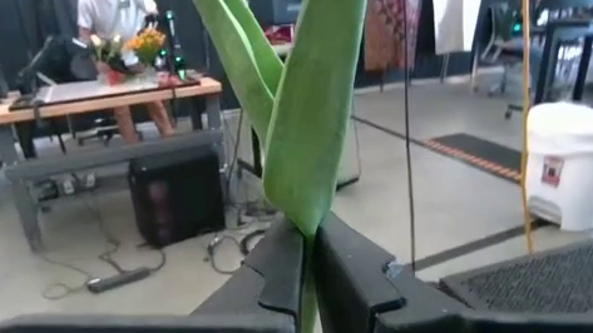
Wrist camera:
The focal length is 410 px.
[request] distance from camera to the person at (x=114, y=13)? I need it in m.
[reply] roughly 2.620 metres
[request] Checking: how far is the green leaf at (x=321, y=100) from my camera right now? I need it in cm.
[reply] roughly 8.8 centimetres
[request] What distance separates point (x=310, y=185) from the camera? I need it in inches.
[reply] roughly 3.7 inches
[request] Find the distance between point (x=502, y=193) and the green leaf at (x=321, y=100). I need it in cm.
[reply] roughly 305.6 centimetres
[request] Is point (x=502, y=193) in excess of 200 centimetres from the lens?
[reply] yep
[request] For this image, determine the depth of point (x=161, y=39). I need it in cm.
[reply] roughly 254.1 centimetres
